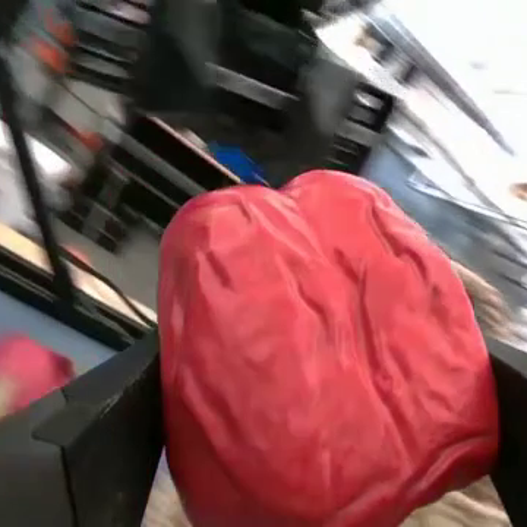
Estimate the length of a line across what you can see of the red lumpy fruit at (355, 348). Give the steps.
Actual span ≈ 6.1 cm
Opposite edges: (160, 348), (486, 348)
Apparent span = 486 - 160 = 326 px
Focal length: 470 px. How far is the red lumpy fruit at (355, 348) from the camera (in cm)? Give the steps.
Distance = focal length · actual span / apparent span = 470 · 6.1 / 326 = 8.8 cm
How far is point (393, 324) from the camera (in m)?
0.09
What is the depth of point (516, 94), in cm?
392.5
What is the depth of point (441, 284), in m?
0.09
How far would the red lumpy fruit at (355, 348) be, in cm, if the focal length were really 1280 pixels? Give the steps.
Distance = focal length · actual span / apparent span = 1280 · 6.1 / 326 = 24.0 cm
